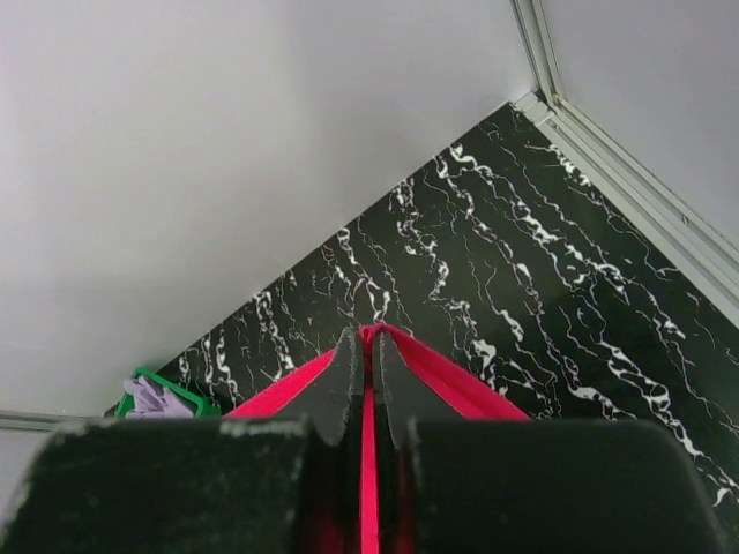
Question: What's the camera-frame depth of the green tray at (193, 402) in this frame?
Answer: 82.4 cm

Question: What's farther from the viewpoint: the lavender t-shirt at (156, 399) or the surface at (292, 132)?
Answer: The lavender t-shirt at (156, 399)

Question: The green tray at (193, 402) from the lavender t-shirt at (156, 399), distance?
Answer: 12.1 cm

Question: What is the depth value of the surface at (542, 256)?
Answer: 64.9 cm

